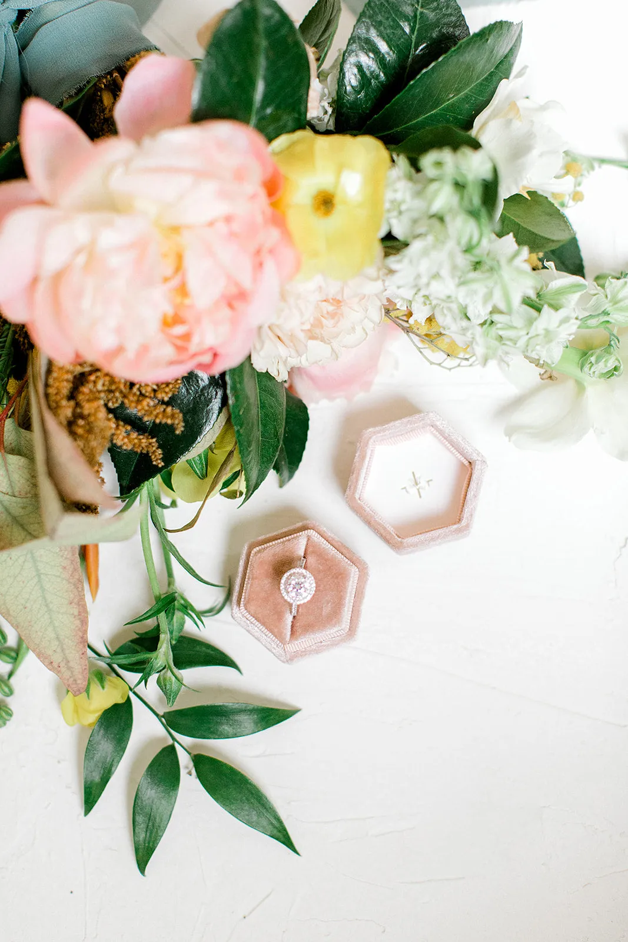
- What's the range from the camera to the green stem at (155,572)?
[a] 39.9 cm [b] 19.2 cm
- [a]
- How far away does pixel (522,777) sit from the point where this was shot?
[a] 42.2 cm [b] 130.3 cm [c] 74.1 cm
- [a]
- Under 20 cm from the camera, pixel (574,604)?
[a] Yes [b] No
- [b]
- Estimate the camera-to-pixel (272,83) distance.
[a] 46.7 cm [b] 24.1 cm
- [b]
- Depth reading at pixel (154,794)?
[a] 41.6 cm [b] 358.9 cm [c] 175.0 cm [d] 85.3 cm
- [a]
